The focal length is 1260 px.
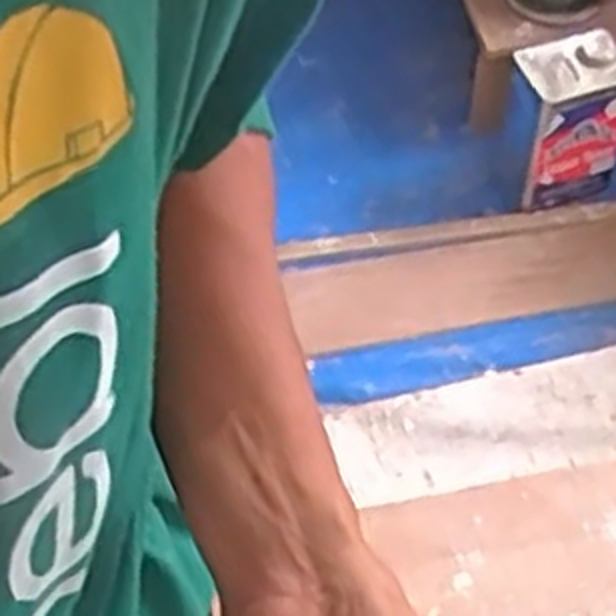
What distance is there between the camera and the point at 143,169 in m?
0.344

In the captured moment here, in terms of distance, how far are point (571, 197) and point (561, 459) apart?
0.452 meters

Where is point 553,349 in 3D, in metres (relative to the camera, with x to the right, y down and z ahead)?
(0.353, 0.058, 1.799)

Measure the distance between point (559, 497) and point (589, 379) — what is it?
0.187m

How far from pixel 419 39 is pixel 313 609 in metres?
1.654

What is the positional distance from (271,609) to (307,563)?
0.021 metres

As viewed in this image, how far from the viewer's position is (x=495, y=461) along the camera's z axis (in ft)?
5.402

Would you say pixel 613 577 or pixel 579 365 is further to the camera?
pixel 579 365

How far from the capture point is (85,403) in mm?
363

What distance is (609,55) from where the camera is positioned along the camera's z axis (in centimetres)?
181.5

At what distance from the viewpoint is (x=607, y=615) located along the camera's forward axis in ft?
4.925

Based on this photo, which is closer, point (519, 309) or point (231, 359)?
point (231, 359)

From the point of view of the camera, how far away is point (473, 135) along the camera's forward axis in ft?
6.485

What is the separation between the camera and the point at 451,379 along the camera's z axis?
1.708m

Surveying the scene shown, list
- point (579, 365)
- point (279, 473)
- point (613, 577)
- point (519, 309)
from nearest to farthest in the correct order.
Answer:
point (279, 473)
point (613, 577)
point (579, 365)
point (519, 309)

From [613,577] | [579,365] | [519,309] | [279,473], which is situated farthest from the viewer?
[519,309]

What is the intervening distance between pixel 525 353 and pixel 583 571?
1.182 feet

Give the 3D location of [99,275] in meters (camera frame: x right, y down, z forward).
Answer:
(-0.055, -0.008, 0.341)

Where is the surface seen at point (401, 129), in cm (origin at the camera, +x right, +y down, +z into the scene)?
(14.8, -28.1, 201.4)

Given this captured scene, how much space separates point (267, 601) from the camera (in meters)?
0.457

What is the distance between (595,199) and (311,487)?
1.551m

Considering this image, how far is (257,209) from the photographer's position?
0.496 metres
